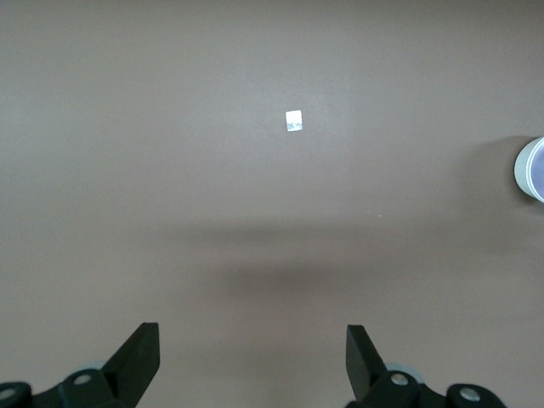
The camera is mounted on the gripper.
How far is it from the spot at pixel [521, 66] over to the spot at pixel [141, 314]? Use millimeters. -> 759 millimeters
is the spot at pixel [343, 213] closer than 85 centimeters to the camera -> yes
